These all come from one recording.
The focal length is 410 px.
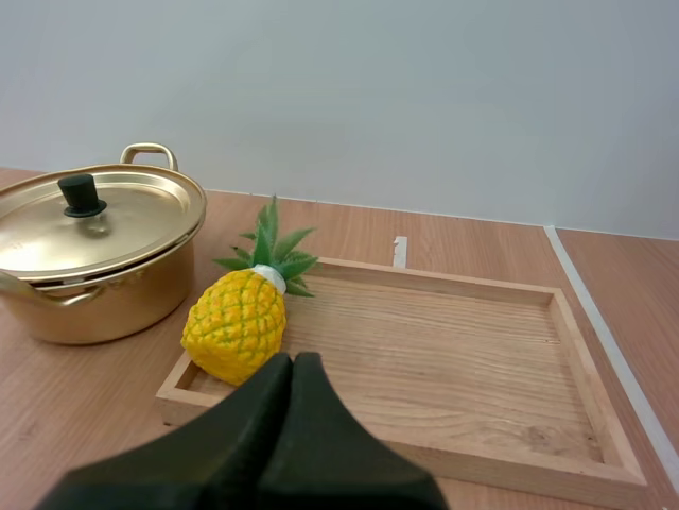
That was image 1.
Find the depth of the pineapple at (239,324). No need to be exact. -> 0.23 meters
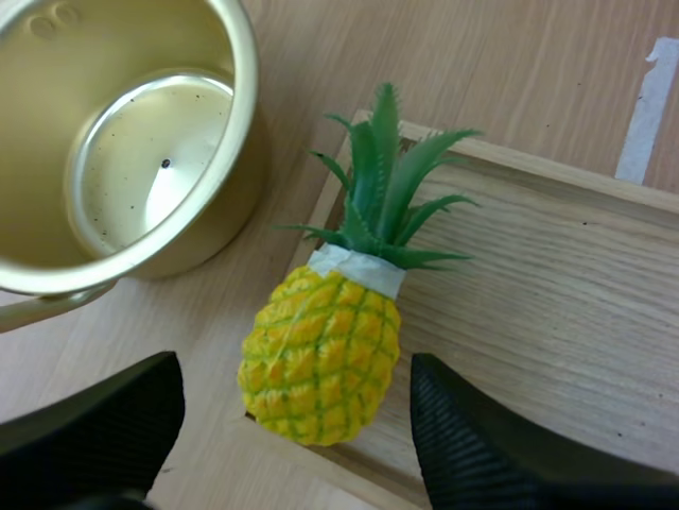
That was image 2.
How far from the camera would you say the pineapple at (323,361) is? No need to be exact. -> 0.14 meters
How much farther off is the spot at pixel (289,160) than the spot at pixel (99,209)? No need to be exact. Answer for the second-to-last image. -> 0.17 meters
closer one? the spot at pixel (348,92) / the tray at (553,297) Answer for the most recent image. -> The tray at (553,297)
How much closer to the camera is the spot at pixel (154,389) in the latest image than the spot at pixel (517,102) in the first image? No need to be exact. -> 0.30 meters
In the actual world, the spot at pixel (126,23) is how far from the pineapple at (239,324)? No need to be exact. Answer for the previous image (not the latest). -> 0.37 meters
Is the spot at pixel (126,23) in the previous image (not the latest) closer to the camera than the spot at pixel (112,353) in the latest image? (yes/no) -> No
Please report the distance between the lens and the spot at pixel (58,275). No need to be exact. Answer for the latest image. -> 0.16 meters
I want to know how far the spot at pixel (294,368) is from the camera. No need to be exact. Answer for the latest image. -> 0.14 meters
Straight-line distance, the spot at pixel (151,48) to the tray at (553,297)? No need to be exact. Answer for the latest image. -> 0.25 meters
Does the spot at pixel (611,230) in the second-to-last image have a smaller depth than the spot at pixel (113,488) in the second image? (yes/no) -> No
